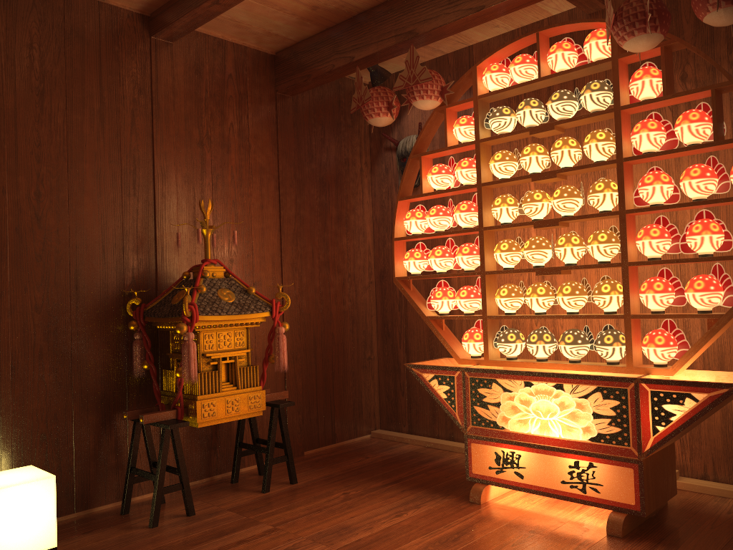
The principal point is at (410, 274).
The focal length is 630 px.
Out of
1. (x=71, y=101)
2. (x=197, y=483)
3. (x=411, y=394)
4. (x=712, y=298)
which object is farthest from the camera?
(x=411, y=394)

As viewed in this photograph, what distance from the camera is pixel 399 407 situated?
4392 millimetres

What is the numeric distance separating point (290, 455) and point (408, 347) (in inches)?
49.0

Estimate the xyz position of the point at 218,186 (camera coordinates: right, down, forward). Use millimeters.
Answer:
(-1105, -509, 3640)

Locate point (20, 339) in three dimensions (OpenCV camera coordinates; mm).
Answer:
(-1759, 292, 2851)

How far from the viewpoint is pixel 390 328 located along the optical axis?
4.45 m

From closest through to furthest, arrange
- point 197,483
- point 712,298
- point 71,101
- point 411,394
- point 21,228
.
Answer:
point 712,298 → point 21,228 → point 71,101 → point 197,483 → point 411,394

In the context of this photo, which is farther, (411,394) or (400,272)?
(411,394)

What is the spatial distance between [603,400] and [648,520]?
0.56m

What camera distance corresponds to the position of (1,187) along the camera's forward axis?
2.82 m

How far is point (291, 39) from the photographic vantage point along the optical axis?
3787mm

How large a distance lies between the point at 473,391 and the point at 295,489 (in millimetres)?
1080

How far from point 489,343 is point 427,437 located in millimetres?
1280

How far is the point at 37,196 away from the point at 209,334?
1007 mm

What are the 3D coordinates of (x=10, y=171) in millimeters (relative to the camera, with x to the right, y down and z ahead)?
(-1806, -467, 2854)

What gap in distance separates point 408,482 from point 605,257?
1.56 meters

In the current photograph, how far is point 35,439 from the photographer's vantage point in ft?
9.43

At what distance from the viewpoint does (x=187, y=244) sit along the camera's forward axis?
3480mm

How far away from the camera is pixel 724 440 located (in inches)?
118

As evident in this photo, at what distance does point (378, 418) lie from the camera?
14.8 feet

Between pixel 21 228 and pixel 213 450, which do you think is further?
pixel 213 450

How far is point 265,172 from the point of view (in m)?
3.89

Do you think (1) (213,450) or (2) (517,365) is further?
(1) (213,450)
